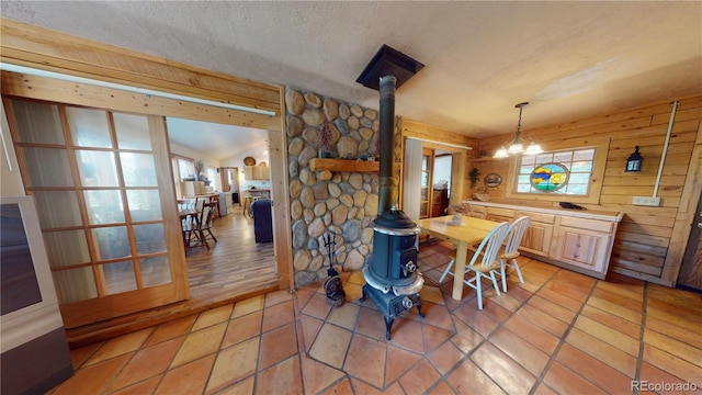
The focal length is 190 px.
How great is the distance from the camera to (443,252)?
120 inches

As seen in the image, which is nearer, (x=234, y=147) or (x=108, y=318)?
(x=108, y=318)

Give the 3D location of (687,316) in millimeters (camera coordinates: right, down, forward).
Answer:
(3060, 1083, 1690)

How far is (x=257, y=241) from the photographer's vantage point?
3.50 m

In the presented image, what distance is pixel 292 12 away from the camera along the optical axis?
106 centimetres

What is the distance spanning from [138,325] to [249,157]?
687cm

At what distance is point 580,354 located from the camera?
135 centimetres

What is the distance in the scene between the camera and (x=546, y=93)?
1942mm

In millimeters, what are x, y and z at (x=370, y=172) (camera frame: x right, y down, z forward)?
(247, -317, 2389)

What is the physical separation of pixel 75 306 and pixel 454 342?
2.95 meters

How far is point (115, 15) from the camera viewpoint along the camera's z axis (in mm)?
1082

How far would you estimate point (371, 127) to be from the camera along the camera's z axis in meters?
2.35

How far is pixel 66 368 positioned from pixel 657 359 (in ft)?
13.0

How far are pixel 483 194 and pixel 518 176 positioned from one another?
24.3 inches

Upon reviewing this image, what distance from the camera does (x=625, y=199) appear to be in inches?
95.0

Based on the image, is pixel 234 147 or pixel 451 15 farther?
pixel 234 147

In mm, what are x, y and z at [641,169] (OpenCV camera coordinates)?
(3569, -344, 2285)

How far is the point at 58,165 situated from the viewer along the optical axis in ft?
4.42

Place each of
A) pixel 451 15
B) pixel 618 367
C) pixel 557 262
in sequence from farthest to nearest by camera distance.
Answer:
pixel 557 262, pixel 618 367, pixel 451 15

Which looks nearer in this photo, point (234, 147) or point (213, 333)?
point (213, 333)

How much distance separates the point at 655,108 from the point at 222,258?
5.90 m

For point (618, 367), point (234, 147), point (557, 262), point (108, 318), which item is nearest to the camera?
point (618, 367)

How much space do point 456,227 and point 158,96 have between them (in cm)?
313
